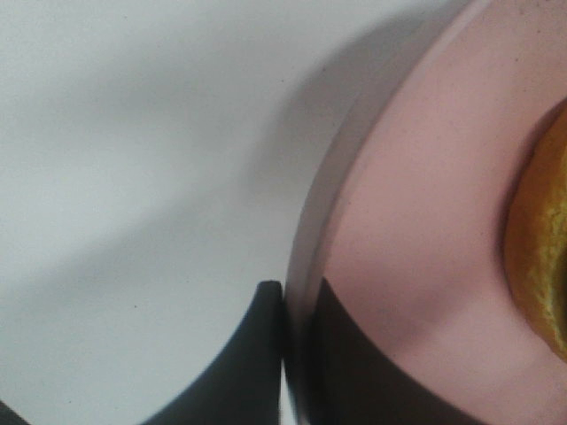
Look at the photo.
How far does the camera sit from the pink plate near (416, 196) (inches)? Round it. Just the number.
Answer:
5
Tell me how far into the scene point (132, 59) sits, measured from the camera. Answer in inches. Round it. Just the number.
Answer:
6
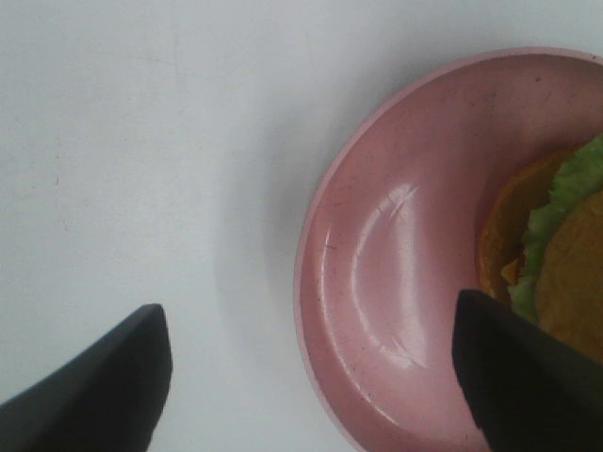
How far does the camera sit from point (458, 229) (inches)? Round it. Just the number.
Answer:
9
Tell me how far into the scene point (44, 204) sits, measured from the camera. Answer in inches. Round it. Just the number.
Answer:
8
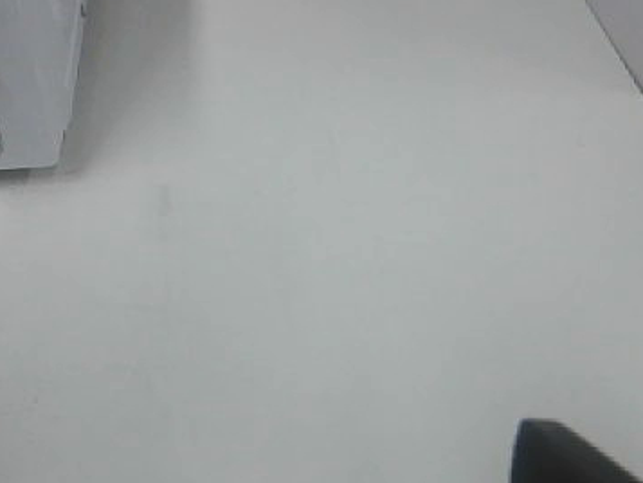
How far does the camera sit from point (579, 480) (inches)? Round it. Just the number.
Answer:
5
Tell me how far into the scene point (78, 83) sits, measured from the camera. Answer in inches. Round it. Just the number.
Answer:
23
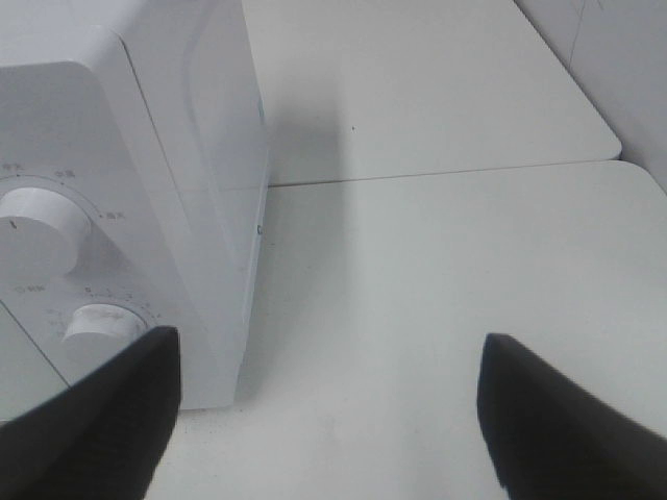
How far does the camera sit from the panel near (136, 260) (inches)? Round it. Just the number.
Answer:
9
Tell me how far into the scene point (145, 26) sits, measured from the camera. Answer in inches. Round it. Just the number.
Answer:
9
